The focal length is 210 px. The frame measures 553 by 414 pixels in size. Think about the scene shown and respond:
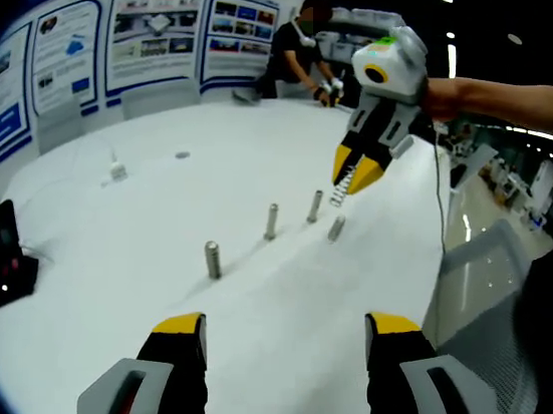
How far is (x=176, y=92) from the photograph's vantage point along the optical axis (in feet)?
2.90

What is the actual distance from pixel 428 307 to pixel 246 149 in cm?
53.6

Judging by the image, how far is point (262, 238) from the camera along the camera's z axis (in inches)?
12.25

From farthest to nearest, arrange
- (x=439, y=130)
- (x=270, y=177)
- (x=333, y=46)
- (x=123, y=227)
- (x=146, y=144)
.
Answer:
(x=439, y=130) > (x=333, y=46) > (x=146, y=144) > (x=270, y=177) > (x=123, y=227)

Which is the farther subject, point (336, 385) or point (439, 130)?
point (439, 130)

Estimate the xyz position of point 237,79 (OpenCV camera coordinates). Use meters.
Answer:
(-0.472, -1.523, 2.189)

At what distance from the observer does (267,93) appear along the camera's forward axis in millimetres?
1404

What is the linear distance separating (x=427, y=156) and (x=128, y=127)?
1.42m

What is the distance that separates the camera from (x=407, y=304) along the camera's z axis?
23.8 centimetres

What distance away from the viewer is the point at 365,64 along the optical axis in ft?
0.54

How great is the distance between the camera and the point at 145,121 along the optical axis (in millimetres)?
721

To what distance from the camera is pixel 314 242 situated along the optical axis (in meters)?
0.32

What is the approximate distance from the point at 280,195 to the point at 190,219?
0.17 metres

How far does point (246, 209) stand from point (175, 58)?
6.863ft

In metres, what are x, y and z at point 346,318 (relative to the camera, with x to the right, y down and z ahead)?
(0.084, 0.133, 0.221)

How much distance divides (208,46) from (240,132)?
1854 millimetres

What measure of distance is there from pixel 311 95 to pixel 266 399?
5.930ft

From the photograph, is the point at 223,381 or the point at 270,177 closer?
the point at 223,381

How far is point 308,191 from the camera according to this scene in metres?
0.43

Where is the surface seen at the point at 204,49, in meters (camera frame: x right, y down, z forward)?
(-0.754, -1.636, 1.668)

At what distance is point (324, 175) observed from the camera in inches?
19.49

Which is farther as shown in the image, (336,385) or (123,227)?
(123,227)

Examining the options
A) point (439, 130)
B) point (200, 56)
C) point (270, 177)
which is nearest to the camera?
point (270, 177)
